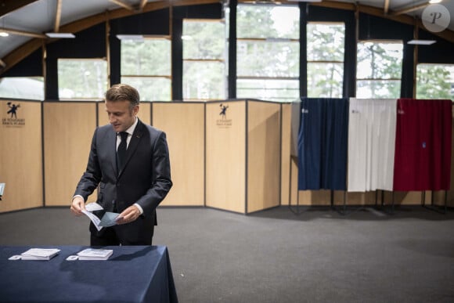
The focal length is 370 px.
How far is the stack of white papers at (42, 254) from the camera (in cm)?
168.7
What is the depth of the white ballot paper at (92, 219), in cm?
169.9
